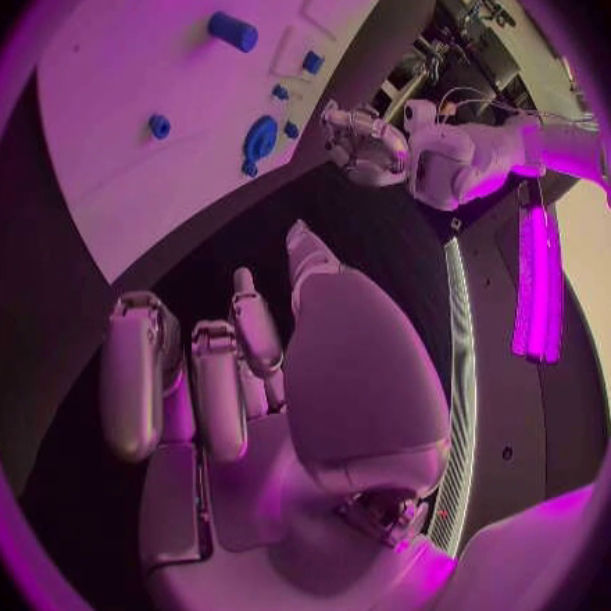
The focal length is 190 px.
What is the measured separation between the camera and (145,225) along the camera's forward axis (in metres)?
0.152

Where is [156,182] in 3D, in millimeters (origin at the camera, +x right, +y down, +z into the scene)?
(-143, -95, 131)

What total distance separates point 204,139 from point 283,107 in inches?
5.56

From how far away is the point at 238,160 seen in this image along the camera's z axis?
230mm

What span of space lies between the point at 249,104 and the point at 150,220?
0.508ft

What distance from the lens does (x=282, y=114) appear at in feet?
0.759

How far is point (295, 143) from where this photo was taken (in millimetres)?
343

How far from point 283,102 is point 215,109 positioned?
0.414 feet

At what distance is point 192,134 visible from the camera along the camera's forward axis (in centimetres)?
13.1

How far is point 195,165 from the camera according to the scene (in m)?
0.166

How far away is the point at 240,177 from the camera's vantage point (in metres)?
0.269

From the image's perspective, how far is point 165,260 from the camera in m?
0.241

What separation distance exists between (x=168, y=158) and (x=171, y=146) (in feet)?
0.038

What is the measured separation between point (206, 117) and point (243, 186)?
0.619 feet

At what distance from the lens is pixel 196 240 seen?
29.0cm

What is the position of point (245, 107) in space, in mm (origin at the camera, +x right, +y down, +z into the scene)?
(-67, -183, 163)

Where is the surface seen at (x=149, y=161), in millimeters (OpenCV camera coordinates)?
(-132, -98, 107)

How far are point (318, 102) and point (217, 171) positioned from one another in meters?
0.236
